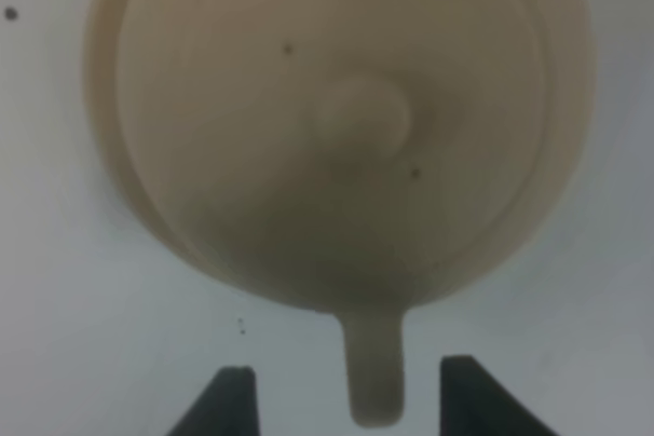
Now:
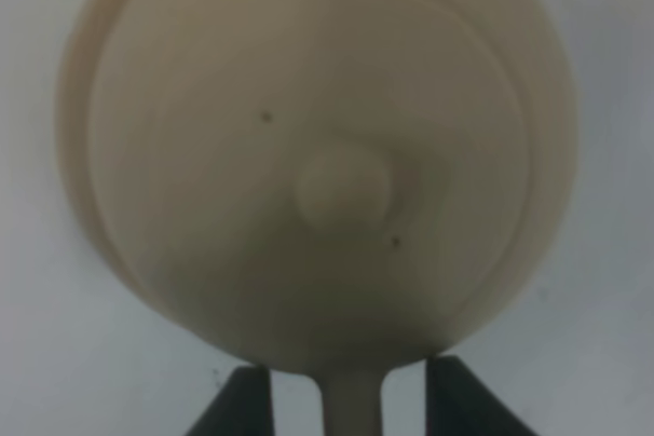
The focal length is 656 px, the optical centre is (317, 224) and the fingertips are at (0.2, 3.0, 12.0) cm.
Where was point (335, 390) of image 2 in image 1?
[355, 326]
